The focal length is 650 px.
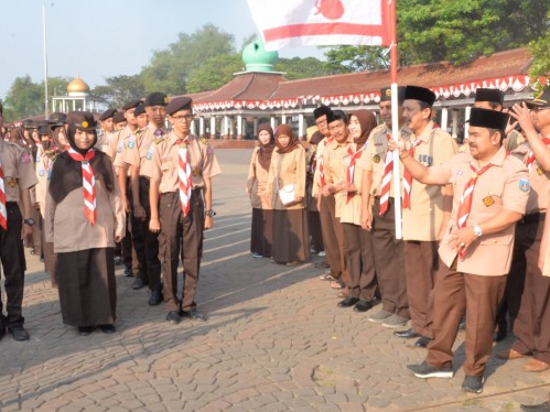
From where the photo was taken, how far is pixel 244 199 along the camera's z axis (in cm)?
1575

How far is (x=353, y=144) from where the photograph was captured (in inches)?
263

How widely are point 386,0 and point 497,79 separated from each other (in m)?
19.2

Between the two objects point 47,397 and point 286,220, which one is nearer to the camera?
point 47,397

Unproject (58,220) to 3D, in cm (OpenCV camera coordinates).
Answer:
(-186, 13, 562)

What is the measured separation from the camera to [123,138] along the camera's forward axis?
7.69 meters

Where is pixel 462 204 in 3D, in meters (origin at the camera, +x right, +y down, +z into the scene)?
(1.25, -0.01, 4.33)

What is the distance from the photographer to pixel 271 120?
4363 cm

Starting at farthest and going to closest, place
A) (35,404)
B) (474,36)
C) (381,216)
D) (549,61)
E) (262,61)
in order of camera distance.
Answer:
1. (262,61)
2. (474,36)
3. (549,61)
4. (381,216)
5. (35,404)

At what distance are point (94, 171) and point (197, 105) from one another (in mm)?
39761

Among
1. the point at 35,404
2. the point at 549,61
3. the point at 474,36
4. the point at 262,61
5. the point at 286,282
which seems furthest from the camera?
the point at 262,61

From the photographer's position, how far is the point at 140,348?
17.2 ft

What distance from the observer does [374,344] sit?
5388mm

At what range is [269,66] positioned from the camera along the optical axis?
44994mm

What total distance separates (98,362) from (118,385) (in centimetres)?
52

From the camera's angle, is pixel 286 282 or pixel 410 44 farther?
pixel 410 44

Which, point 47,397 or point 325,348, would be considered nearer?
point 47,397

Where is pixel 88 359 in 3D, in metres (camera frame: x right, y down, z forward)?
(-1.42, 1.18, 4.98)

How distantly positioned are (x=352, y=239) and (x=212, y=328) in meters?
1.76

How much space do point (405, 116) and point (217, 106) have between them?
125 feet

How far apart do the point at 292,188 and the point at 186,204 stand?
9.56 ft

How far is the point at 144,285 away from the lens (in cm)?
748

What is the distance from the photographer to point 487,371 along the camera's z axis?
479 cm
